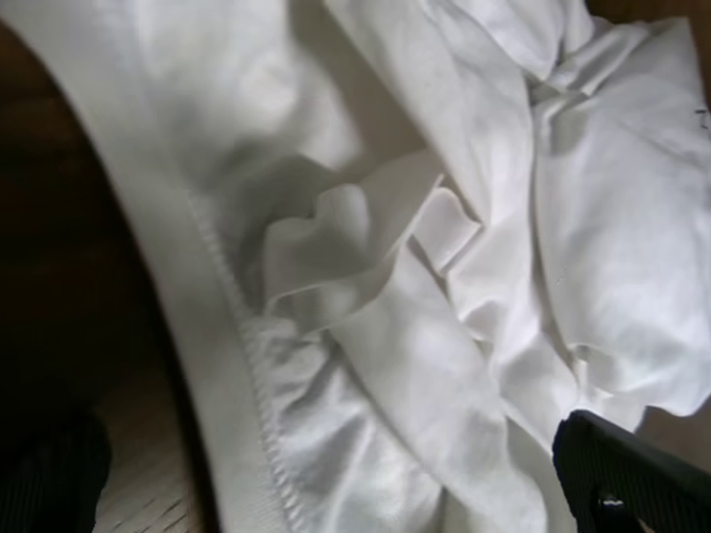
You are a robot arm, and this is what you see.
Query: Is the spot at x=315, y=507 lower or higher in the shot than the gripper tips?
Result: In the shot, the spot at x=315, y=507 appears lower than the gripper tips.
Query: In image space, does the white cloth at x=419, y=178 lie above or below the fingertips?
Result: The white cloth at x=419, y=178 appears above the fingertips in the image.
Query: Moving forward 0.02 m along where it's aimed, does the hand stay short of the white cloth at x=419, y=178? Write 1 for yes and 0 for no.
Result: 1
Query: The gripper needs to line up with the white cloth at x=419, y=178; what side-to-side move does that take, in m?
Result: From here, 0.023 m right.
